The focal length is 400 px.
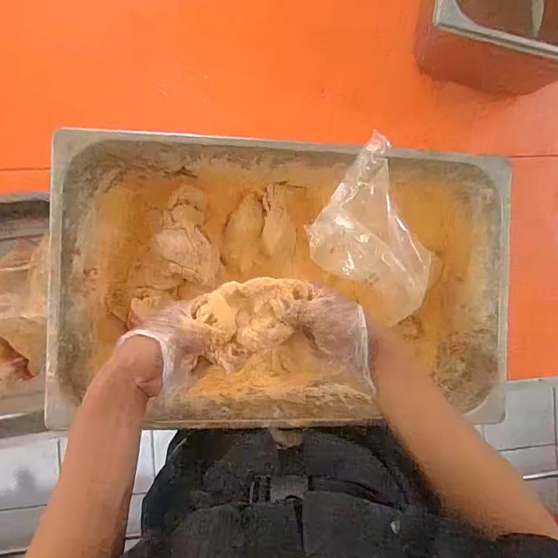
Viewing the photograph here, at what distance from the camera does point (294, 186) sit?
0.571 metres

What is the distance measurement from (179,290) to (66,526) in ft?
0.922

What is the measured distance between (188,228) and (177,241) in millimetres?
24

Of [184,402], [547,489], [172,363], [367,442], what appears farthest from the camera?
[547,489]

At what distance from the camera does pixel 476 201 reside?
51.7 cm

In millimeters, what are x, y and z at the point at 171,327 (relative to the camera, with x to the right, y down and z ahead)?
(-108, 48, 400)

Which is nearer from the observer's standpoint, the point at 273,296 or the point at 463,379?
the point at 273,296

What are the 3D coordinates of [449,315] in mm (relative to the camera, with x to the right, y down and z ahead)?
(246, 53, 575)

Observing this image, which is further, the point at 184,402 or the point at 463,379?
the point at 463,379

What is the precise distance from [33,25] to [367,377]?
0.734 m

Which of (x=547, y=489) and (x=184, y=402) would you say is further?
(x=547, y=489)

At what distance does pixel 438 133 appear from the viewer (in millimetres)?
755

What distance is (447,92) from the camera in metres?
0.712

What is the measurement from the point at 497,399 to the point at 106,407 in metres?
0.436

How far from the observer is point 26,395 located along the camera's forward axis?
54.6 centimetres

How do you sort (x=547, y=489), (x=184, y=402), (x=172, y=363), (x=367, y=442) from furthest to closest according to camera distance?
(x=547, y=489) → (x=184, y=402) → (x=367, y=442) → (x=172, y=363)

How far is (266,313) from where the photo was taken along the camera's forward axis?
40.1 cm

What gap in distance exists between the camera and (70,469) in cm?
35.2

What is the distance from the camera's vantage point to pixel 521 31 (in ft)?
2.017

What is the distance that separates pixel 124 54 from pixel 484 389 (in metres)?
0.808

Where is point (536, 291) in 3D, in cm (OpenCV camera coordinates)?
(50.1, 2.4, 77.5)

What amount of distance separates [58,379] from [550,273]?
0.823 metres

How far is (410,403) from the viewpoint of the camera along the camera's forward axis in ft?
1.415
